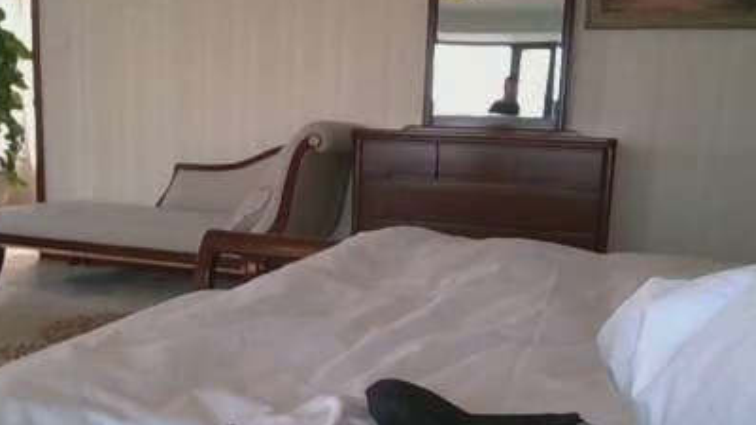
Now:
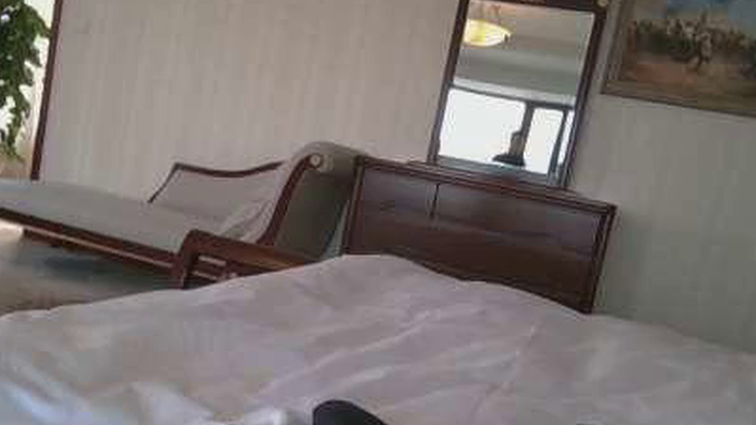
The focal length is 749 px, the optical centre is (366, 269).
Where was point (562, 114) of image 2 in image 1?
[550, 52]
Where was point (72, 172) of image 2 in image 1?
[77, 189]
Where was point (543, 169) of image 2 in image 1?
[538, 112]
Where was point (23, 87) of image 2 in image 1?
[14, 112]
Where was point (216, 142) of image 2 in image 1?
[212, 137]
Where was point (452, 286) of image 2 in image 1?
[468, 247]
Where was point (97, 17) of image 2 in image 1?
[75, 32]
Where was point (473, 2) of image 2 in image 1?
out of view
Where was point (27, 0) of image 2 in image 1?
[3, 25]
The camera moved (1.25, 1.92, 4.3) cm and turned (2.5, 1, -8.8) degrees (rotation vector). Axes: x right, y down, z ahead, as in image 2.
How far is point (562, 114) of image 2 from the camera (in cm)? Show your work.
Same point in image 1: (550, 52)
Lens distortion: small
With the camera's turn undone = (550, 52) rotated by (-2.5, -1, 8.8) degrees = (562, 117)
Shift in y = 117 - 114 = 3 px, too small to triangulate
Estimated depth ≈ 338.9 cm
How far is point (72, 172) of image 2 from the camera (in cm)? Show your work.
Same point in image 1: (77, 189)
Lens distortion: small
With the camera's turn undone = (77, 189) rotated by (-2.5, -1, 8.8) degrees = (77, 177)
Shift in x = 77 - 72 = 5 px, too small to triangulate
Estimated depth ≈ 414.6 cm
